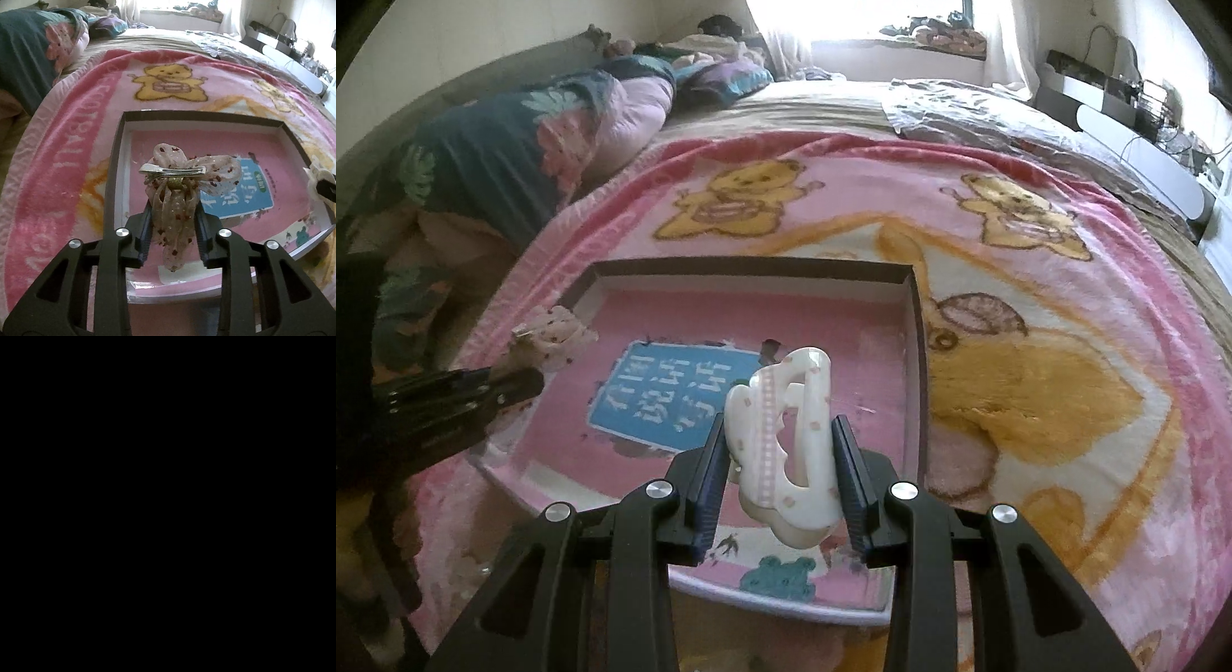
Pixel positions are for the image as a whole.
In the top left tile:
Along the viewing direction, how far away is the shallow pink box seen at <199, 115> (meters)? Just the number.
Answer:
0.232
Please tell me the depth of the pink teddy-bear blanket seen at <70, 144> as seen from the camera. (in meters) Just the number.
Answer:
0.216
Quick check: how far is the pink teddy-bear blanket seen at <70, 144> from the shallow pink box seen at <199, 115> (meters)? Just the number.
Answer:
0.209
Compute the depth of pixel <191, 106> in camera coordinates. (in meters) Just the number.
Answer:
0.293
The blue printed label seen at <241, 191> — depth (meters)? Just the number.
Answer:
0.190
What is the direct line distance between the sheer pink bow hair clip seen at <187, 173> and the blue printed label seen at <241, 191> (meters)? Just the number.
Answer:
0.121
